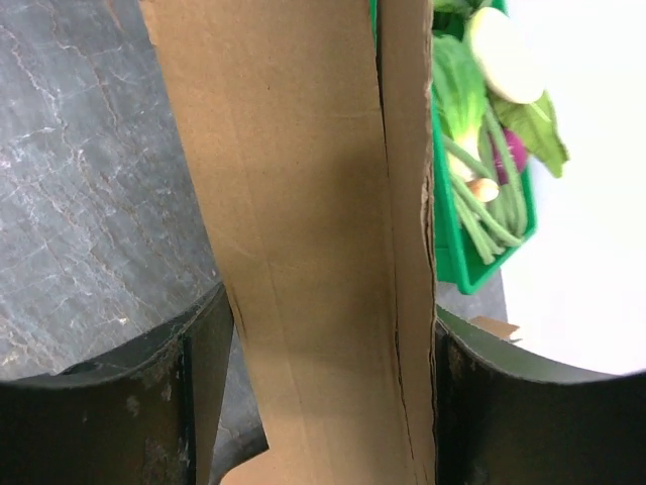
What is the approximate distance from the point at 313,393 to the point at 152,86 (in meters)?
0.247

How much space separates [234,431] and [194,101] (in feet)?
0.949

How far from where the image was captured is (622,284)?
585mm

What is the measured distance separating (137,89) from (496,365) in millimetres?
289

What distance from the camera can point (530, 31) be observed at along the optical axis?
56.7 cm

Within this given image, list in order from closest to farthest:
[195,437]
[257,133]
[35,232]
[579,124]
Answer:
[195,437] < [257,133] < [35,232] < [579,124]

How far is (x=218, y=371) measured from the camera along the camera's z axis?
0.122 metres

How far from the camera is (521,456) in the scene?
63 mm

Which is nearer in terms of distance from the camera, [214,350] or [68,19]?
[214,350]

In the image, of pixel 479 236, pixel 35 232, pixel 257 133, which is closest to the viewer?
pixel 257 133

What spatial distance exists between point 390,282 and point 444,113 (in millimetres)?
371

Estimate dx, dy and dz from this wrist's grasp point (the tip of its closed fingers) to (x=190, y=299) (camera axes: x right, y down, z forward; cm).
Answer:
(-9.8, 2.5, 15.1)

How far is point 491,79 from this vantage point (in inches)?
18.50

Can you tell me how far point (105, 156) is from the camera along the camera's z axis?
261mm

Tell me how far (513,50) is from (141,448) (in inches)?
20.74

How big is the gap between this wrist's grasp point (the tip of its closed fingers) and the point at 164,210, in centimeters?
18.2

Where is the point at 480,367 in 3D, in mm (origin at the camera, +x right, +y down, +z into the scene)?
(30, 23, 73)

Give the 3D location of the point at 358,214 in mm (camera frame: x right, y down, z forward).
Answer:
(12, -9, 125)

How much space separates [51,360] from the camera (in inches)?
9.44

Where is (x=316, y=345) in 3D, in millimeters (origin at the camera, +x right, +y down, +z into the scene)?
(-2, 36, 139)

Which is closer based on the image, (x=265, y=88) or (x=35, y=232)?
(x=265, y=88)

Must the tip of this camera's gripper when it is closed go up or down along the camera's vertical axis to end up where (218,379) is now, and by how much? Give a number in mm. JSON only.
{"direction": "down", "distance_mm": 24}

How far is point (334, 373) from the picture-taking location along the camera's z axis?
0.141 m

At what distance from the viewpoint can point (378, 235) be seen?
12.7cm

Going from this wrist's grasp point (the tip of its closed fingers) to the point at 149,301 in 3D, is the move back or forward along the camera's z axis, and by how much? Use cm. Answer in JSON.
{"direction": "forward", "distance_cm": 13.0}

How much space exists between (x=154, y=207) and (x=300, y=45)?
0.688 feet

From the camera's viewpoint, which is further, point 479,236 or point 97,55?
point 479,236
